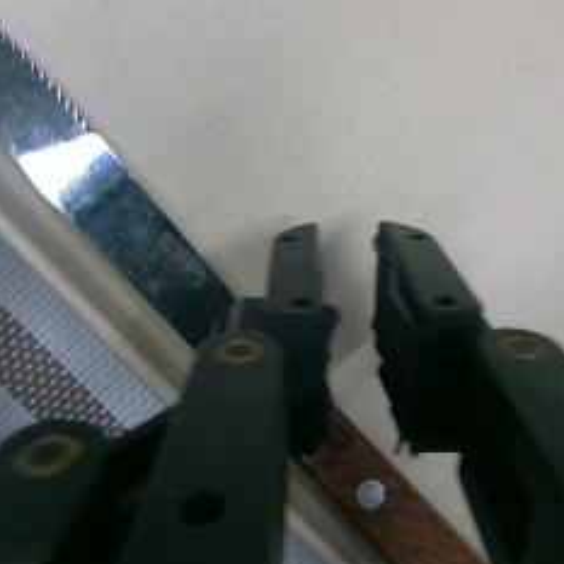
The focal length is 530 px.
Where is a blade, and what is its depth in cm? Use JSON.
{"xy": [64, 156], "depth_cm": 10.6}
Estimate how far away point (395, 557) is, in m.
0.11
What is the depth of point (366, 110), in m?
0.12
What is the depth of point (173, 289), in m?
0.11
